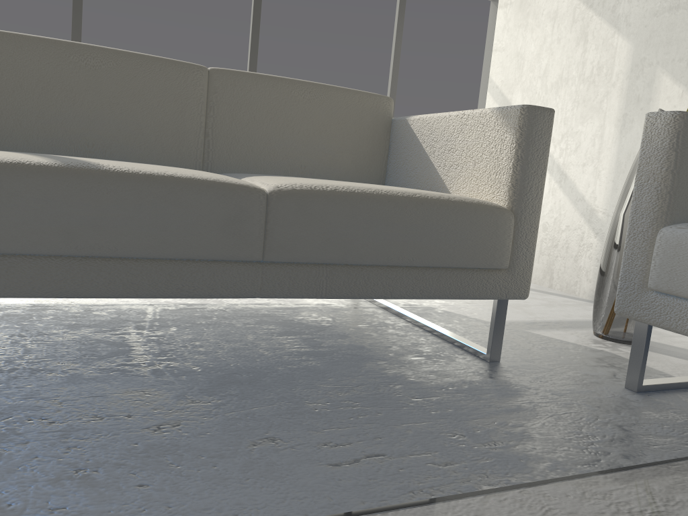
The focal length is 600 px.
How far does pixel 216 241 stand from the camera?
3.43 feet

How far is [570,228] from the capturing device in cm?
252

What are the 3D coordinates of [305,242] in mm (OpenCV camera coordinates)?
(-72, -30, 1116)

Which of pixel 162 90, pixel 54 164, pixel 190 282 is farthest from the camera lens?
pixel 162 90

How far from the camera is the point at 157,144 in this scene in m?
1.55

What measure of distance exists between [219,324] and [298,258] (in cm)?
46

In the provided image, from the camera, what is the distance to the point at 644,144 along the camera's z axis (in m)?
1.25

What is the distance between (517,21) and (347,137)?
1572 millimetres

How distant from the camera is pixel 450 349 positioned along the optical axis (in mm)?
1465

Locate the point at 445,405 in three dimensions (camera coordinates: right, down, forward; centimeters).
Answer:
(19, 27, 109)

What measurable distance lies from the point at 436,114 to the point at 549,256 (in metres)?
1.26

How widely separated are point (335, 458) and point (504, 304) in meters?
0.68

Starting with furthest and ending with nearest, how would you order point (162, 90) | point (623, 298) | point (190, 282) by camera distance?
point (162, 90) > point (623, 298) > point (190, 282)

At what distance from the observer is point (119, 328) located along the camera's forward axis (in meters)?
1.37

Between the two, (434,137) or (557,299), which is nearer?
(434,137)

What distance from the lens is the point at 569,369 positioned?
1391 mm

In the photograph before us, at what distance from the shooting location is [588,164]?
244cm

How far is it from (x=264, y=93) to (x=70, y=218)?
2.73ft

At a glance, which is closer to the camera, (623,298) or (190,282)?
(190,282)

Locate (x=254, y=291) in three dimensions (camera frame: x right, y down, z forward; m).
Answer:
(-0.17, 0.06, 1.11)

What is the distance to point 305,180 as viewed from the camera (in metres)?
1.22

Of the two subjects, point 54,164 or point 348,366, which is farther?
point 348,366

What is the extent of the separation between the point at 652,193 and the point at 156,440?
1058 millimetres
